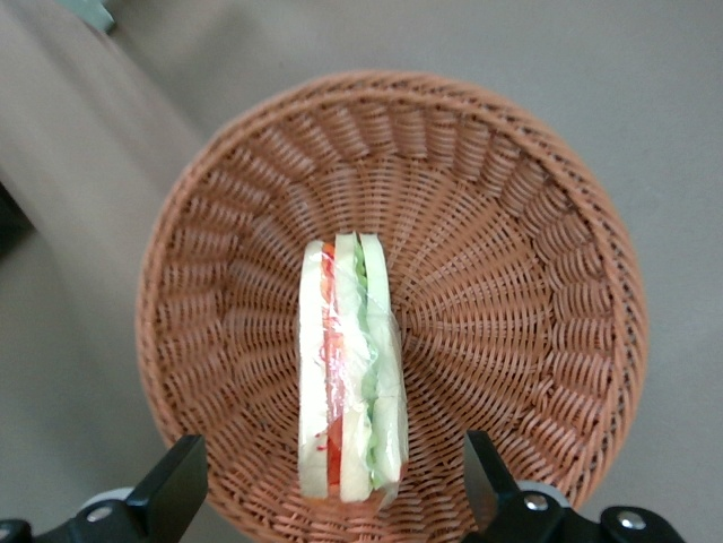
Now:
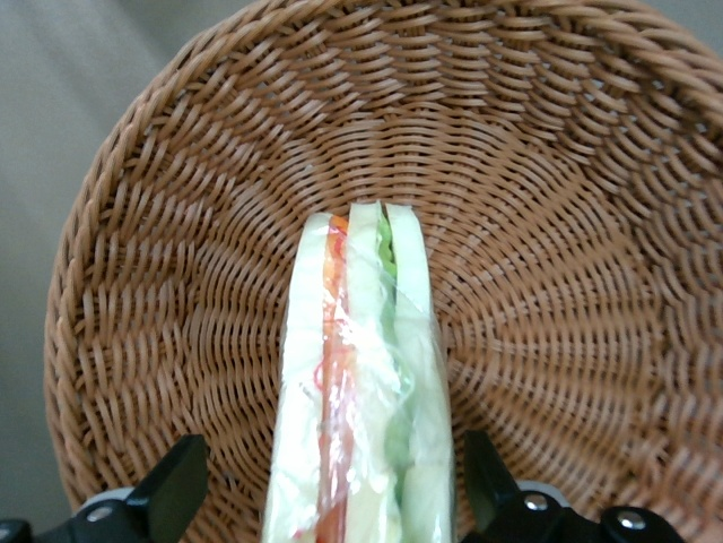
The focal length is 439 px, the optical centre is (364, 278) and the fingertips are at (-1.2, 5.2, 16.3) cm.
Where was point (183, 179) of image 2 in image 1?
[218, 220]
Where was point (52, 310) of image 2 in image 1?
[140, 318]
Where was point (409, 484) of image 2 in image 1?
[375, 407]
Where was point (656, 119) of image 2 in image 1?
[532, 176]
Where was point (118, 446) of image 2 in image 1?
[189, 404]
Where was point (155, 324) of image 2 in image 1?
[205, 321]
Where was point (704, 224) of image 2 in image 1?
[566, 241]
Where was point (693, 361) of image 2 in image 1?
[567, 329]
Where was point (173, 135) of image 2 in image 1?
[210, 193]
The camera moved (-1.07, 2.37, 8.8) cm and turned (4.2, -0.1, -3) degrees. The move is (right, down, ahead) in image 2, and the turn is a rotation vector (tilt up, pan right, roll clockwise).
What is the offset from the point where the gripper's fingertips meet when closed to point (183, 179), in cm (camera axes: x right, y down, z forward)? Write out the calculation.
Same point in image 1: (218, 220)
Lens distortion: small
Without the rotation = (218, 220) rotated by (-4.2, 0.1, 3) degrees = (222, 245)
Shift in y = 245 − 179 = 66 px
Pixels from centre = 245 − 278 = -33 px
Depth = (focal length × move down − pixels from centre × move ahead) ÷ shift = (439 × 2.37 − (-33) × 8.8) ÷ 66 = (1040.43 − (-290.4)) ÷ 66 = 1330.83 ÷ 66 = 20.2 cm
Right of the camera = (x − centre x) × depth ÷ focal length = (183 − 364) × 20.2 ÷ 439 = -8.3 cm
Down from the camera = (y − centre y) × depth ÷ focal length = (179 − 278) × 20.2 ÷ 439 = -4.6 cm
Offset = (right, down, depth) − fingertips = (-8.3, -4.6, 20.2) − (-1.2, 5.2, 16.3) = (-7.1, -9.8, 3.9) cm
Between the fingers? no
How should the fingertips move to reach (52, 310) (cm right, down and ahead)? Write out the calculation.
Same point in image 1: (140, 318)
Lens distortion: small
Without the rotation = (140, 318) rotated by (-4.2, 0.1, 3) degrees = (136, 339)
Shift in x = 136 − 52 = 84 px
Pixels from centre = 136 − 364 = -228 px
Depth = (focal length × move right − pixels from centre × move ahead) ÷ shift = (439 × (-1.07) − (-228) × 8.8) ÷ 84 = (-469.73 − (-2006.4)) ÷ 84 = 1536.67 ÷ 84 = 18.3 cm
Right of the camera = (x − centre x) × depth ÷ focal length = (52 − 364) × 18.3 ÷ 439 = -13.0 cm
Down from the camera = (y − centre y) × depth ÷ focal length = (310 − 278) × 18.3 ÷ 439 = 1.3 cm
Offset = (right, down, depth) − fingertips = (-13.0, 1.3, 18.3) − (-1.2, 5.2, 16.3) = (-11.8, -3.9, 2.0) cm
Between the fingers? no
